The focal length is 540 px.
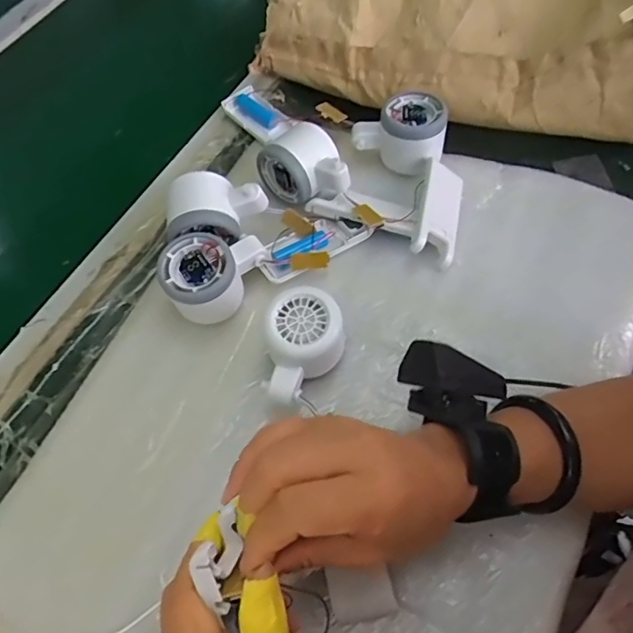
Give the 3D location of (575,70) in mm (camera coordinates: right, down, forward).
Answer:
(215, -204, 447)

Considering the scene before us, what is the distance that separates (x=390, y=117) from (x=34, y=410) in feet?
1.249

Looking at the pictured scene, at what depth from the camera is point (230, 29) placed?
0.681m

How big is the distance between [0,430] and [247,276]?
221mm

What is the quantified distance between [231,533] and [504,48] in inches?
17.86

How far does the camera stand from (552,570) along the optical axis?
0.338 meters

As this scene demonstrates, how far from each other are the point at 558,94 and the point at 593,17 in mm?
64

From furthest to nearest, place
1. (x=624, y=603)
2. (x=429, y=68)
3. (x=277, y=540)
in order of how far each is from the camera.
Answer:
(x=429, y=68), (x=624, y=603), (x=277, y=540)

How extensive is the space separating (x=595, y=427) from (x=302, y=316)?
205 millimetres

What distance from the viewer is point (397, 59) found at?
1.654ft

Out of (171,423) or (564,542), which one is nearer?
(564,542)

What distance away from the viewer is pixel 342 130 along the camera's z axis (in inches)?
20.54

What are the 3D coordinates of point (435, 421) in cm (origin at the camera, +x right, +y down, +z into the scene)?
(7.0, 6.1, 31.5)

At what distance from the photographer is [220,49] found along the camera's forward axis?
0.675 m

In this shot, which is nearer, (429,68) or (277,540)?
(277,540)

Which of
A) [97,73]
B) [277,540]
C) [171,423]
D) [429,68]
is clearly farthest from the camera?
[97,73]

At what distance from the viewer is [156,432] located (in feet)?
1.321

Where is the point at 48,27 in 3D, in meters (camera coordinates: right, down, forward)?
(-0.337, -0.363, 0.676)

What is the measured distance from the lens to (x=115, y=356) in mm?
430

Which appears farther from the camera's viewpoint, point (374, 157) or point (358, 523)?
point (374, 157)

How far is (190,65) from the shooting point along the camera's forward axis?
67.8cm

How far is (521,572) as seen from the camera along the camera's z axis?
1.117 ft

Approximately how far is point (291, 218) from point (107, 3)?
1.532 feet
